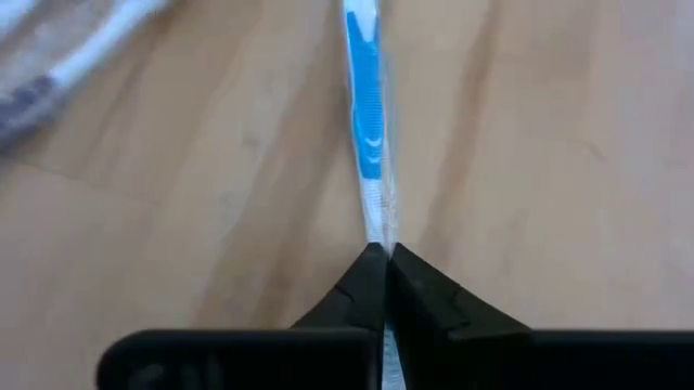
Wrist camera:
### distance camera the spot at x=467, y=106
13.7 centimeters

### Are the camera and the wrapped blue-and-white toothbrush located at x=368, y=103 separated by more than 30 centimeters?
No

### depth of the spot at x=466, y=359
4.9 centimeters

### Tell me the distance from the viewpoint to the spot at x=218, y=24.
12.4 centimeters

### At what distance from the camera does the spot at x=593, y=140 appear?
14.5 centimeters

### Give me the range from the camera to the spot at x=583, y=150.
14.3 centimeters

